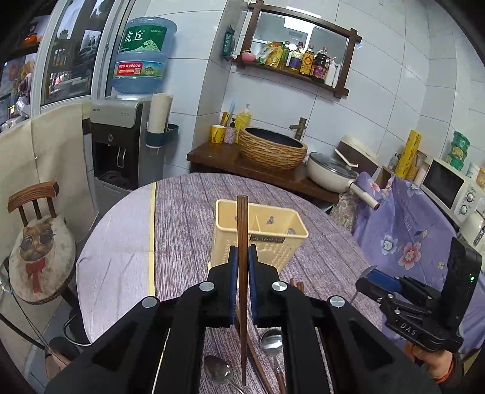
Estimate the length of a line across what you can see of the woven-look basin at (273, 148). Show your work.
Physical size ≈ 34.6 cm
Edge pixels: (238, 138), (302, 161)
Apparent size = √((302 - 238)² + (161 - 138)²) = 68 px
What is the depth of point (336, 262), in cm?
44.6
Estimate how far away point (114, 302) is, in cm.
22.7
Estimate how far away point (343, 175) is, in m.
0.772
